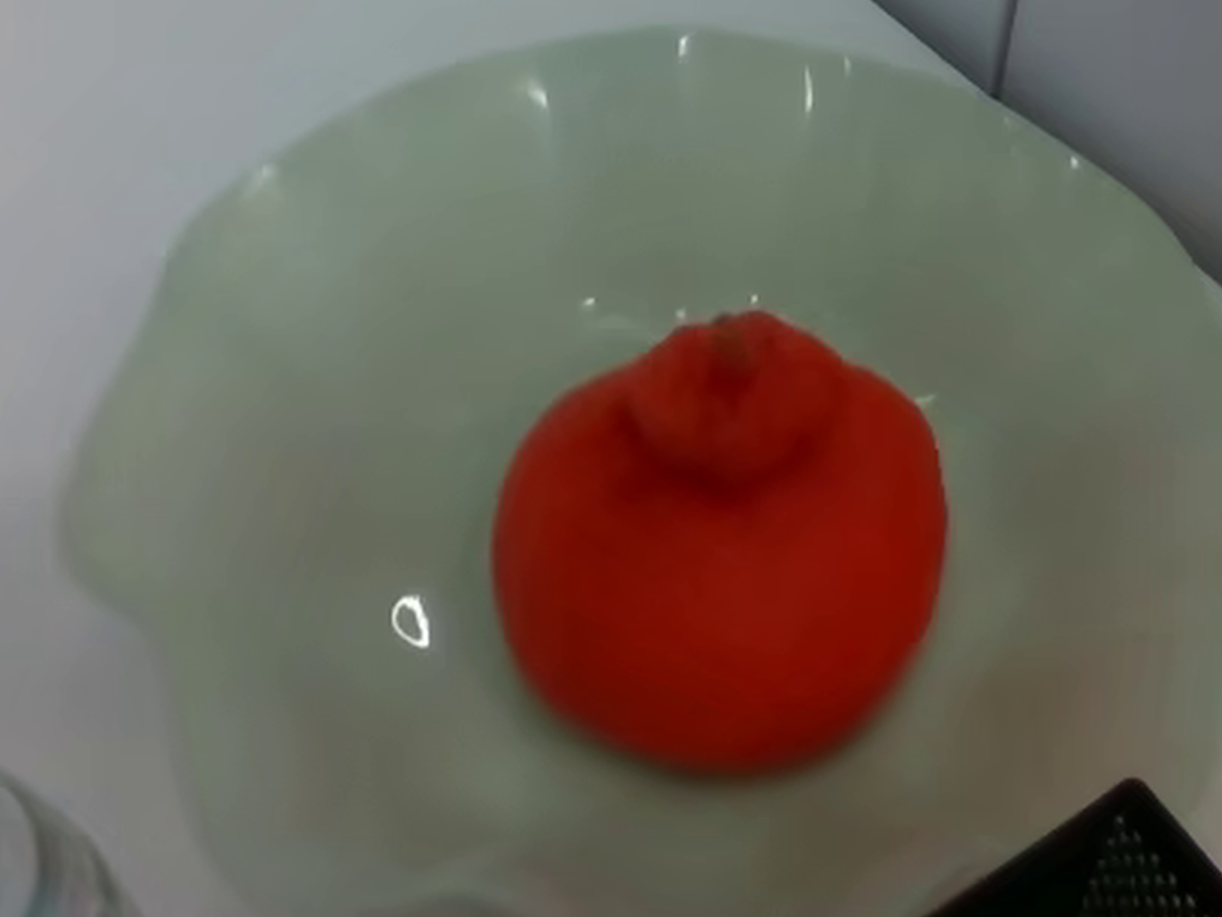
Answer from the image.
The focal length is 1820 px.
i need the depth for the pale-green fruit plate located at x=324, y=300
I need it in centimeters.
Approx. 37.4 cm

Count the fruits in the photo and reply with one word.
One

Can I get the width of the orange located at x=722, y=541? I need it in centimeters.
Approx. 8.1 cm

Please estimate how far the orange located at x=722, y=541 lies from the item located at x=1108, y=879. I need it in centimeters.
Approx. 10.6 cm

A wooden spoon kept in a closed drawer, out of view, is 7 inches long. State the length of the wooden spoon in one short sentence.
The wooden spoon is 7 inches long.

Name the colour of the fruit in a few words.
Deep orange-red

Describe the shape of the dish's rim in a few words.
Wavy and roughly circular

